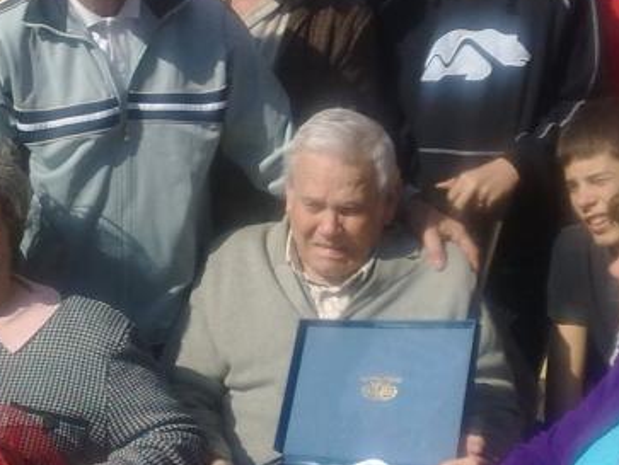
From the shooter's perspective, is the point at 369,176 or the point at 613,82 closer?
the point at 369,176

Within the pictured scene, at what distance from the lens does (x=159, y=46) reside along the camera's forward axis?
320 centimetres

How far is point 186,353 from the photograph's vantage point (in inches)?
125

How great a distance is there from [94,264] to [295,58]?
2.21 feet

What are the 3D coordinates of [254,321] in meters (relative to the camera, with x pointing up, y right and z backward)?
(-0.18, -0.11, -3.17)

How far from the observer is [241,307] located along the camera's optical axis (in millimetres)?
3185

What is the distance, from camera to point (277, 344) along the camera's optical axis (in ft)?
10.3

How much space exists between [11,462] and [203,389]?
0.57 metres

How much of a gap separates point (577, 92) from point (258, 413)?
3.60ft

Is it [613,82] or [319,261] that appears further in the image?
[613,82]

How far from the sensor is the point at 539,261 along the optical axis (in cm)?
380

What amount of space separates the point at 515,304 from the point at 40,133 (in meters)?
1.29

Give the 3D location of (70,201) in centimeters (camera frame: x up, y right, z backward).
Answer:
(6, -49, -319)

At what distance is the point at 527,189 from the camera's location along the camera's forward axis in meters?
3.59

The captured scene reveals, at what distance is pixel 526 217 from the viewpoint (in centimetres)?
371

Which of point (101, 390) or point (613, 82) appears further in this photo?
point (613, 82)

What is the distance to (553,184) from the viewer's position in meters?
3.59

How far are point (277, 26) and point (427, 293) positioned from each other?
2.50ft

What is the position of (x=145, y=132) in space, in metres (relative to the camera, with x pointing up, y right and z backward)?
(0.21, -0.34, -3.18)

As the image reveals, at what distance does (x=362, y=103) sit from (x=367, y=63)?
94 mm

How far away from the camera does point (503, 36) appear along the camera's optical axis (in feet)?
11.7
